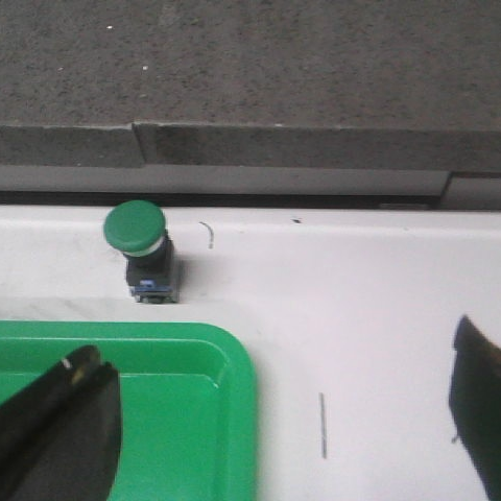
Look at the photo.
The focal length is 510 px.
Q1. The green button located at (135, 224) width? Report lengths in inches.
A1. roughly 1.5 in

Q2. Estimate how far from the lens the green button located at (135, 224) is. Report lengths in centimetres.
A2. Approximately 31.3 cm.

